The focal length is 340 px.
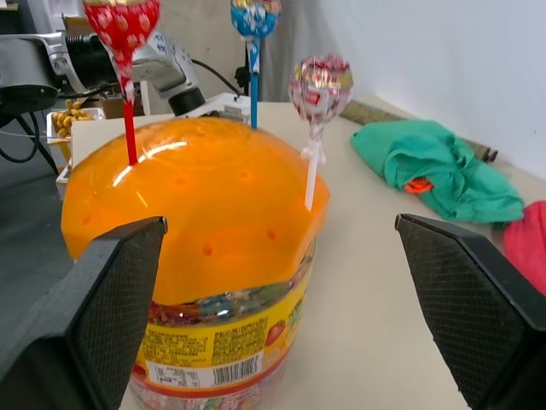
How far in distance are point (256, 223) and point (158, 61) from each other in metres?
0.319

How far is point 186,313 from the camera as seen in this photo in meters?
0.151

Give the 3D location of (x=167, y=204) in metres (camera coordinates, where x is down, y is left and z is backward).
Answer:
(0.001, 0.042, -0.144)

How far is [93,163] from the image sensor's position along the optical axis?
17.2 cm

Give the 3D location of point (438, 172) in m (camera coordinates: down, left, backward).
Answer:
(-0.045, -0.271, -0.518)

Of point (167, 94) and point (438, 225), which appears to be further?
point (167, 94)

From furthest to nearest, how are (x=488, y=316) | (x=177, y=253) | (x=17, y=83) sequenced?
(x=17, y=83) > (x=177, y=253) > (x=488, y=316)

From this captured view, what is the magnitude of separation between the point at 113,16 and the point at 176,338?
5.57 inches

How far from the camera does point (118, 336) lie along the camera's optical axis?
68 mm

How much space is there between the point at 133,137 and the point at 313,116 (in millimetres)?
82

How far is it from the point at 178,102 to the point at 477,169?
0.471 meters

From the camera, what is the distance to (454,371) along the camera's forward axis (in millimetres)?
73

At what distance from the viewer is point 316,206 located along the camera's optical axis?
0.173m

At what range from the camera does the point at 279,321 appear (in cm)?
18.1

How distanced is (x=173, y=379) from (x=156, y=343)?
0.033 m

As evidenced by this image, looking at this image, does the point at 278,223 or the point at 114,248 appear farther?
the point at 278,223

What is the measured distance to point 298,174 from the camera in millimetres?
178

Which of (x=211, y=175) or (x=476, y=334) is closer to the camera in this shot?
(x=476, y=334)

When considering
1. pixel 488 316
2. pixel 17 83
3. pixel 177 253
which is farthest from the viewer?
pixel 17 83

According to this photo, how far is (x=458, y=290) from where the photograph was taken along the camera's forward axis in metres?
0.072

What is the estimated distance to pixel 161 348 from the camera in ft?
0.549

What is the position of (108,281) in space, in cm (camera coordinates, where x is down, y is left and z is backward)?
(1.6, 3.1, -6.5)

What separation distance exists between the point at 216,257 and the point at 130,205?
0.146 feet
